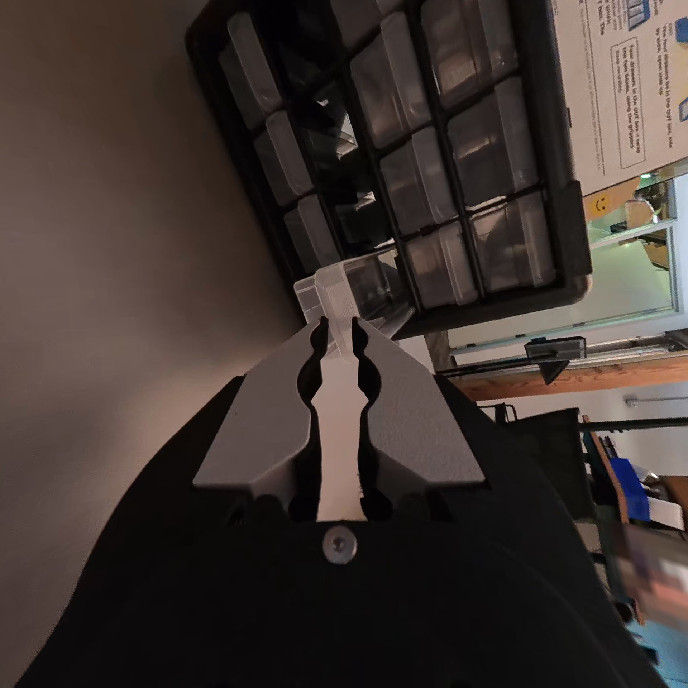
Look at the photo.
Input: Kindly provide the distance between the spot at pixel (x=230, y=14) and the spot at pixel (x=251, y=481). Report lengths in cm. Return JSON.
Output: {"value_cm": 28.9}
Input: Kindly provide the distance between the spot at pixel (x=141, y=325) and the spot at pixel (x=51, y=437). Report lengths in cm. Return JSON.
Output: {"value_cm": 6.3}
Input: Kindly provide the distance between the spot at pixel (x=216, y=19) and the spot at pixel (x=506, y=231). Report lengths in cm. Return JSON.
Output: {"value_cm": 24.1}
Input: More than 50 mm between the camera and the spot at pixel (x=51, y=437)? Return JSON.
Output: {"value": true}
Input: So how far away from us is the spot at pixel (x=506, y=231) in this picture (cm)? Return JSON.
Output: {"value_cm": 18.0}
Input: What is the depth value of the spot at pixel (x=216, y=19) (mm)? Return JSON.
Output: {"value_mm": 196}
